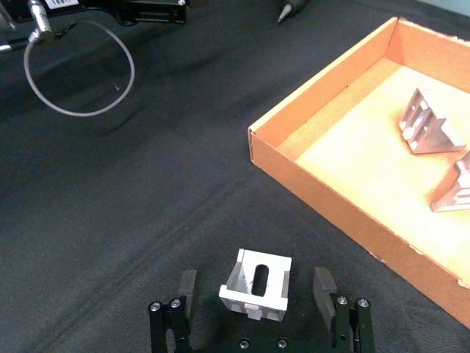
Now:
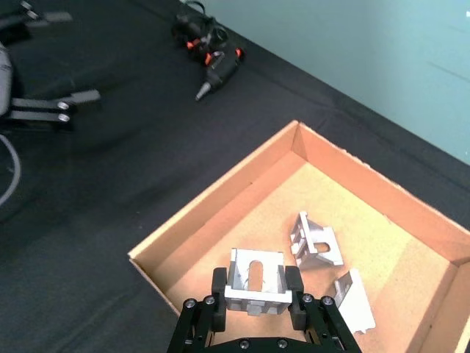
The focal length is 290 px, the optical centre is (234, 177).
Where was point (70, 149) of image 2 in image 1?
[166, 70]
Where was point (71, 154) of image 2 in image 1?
[167, 74]
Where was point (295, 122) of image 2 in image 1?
[394, 19]
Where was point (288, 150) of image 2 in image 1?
[382, 55]
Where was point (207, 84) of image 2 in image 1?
[288, 6]
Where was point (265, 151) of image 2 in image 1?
[365, 47]
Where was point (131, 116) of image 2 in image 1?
[216, 41]
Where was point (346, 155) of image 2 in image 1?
[457, 42]
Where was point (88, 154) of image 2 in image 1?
[183, 73]
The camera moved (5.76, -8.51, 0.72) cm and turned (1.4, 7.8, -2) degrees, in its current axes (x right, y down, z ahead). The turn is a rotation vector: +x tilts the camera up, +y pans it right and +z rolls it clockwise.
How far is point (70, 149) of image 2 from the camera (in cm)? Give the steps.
Match in image 1: (166, 70)
Lens distortion: small
Corrected for the turn = (166, 70) rotated by (-1.4, -7.8, 2) degrees = (127, 71)
Shift in y = 71 - 149 = -78 px
Pixels from centre = 71 - 177 = -106 px
Depth = (focal length * move down - pixels from centre * move ahead) / shift = (290 * (-8.51) - (-106) * 0.72) / (-78) = (-2467.9 - (-76.32)) / (-78) = -2391.58 / (-78) = 30.7 cm
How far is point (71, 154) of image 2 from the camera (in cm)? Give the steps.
Match in image 1: (167, 74)
Lens distortion: small
Corrected for the turn = (167, 74) rotated by (-1.4, -7.8, 2) degrees = (128, 75)
Shift in y = 75 - 154 = -79 px
Pixels from centre = 75 - 177 = -102 px
Depth = (focal length * move down - pixels from centre * move ahead) / shift = (290 * (-8.51) - (-102) * 0.72) / (-79) = (-2467.9 - (-73.44)) / (-79) = -2394.46 / (-79) = 30.3 cm
